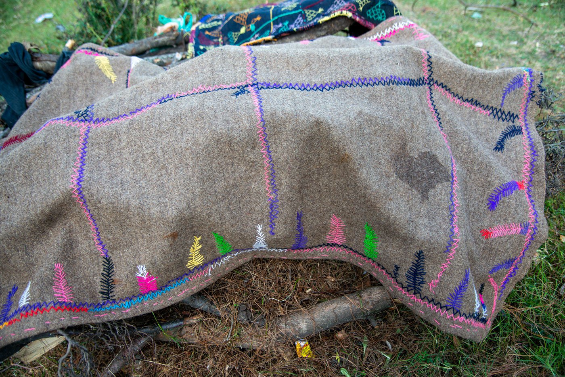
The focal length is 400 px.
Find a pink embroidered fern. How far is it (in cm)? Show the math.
Pixel: (504, 230)
Endpoints: (481, 234), (527, 227)
Span in the image = √((527 - 481)² + (234 - 227)²) = 47 px
Actual span ≈ 12.3 cm
Distance = focal length × actual span / span in the image = 400 × 12.3 / 47 = 104.7 cm
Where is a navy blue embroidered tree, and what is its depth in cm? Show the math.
Pixel: (416, 273)
Endpoints: (414, 294), (419, 250)
Span in the image = √((419 - 414)² + (294 - 250)²) = 44 px
Actual span ≈ 11.2 cm
Distance = focal length × actual span / span in the image = 400 × 11.2 / 44 = 101.8 cm
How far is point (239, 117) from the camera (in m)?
0.968
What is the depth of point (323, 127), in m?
0.976
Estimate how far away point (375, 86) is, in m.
1.052
